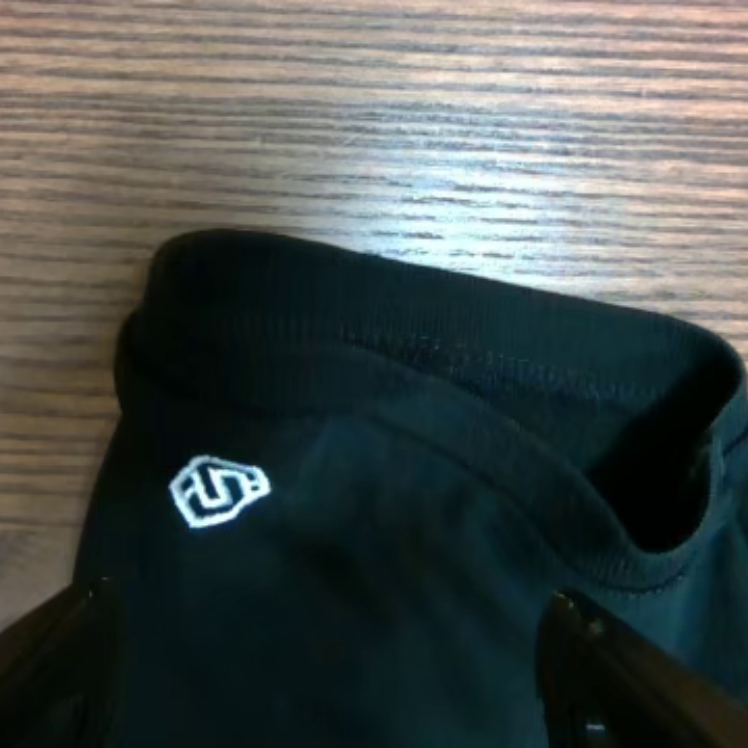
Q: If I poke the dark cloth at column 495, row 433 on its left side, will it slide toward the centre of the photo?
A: no
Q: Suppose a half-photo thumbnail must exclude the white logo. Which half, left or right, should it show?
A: right
